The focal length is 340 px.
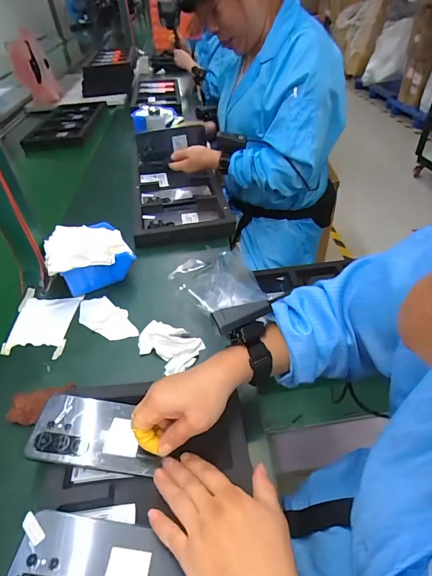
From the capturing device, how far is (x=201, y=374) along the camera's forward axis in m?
0.377

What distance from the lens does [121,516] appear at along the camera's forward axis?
1.164ft

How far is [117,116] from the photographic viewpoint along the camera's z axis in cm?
160.8

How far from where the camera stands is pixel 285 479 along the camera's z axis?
3.116 ft

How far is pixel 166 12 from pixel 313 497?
92.1cm

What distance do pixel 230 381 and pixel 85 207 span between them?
707 mm

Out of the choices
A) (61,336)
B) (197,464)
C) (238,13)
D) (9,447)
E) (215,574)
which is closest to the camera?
(215,574)

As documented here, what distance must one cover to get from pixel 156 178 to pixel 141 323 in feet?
1.803

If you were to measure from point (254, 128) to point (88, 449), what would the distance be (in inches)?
29.56

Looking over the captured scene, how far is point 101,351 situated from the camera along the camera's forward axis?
21.05 inches

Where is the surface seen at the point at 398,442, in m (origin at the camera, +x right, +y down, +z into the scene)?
(0.143, 0.121, 0.269)

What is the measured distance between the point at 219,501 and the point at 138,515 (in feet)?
0.334

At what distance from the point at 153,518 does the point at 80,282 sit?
40.7 centimetres

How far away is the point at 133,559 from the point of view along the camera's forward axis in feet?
1.037

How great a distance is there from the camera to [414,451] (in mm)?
253

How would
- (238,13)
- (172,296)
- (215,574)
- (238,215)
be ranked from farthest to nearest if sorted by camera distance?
(238,215) > (238,13) > (172,296) > (215,574)

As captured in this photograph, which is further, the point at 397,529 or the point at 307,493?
the point at 307,493

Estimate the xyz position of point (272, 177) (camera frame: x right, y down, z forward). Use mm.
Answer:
(127, -250, 775)

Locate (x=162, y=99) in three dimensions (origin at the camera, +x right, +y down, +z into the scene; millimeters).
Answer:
(-248, -876, 1590)

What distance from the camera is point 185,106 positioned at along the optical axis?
179.6 centimetres

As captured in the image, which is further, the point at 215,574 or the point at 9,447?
the point at 9,447

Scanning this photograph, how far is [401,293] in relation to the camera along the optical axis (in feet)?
1.032

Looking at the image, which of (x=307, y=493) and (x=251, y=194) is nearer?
(x=307, y=493)
